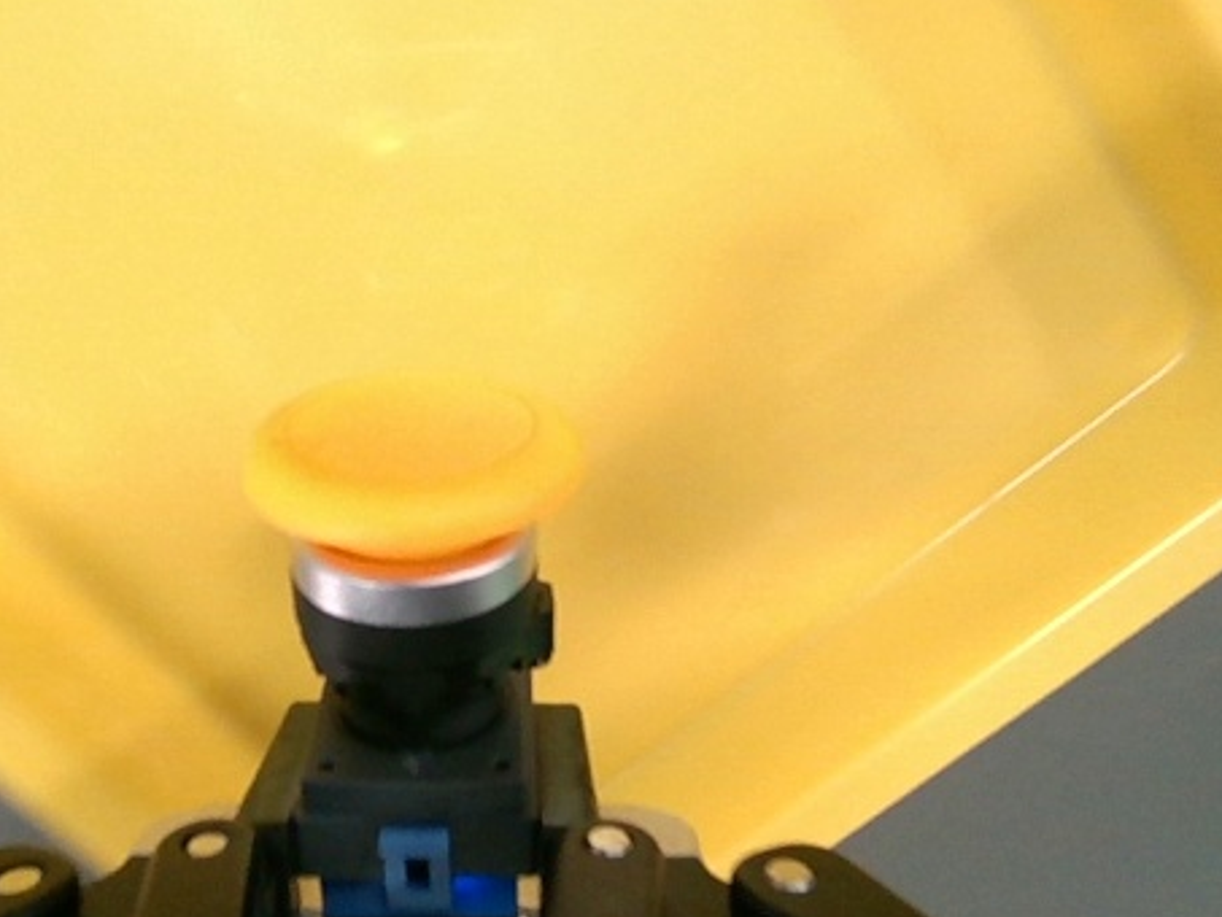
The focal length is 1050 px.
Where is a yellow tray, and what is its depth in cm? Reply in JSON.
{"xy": [845, 125], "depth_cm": 20.2}
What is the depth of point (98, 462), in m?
0.210
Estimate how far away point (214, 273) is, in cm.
20.1
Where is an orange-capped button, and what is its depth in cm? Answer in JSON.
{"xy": [379, 467], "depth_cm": 12.3}
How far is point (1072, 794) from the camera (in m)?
0.254
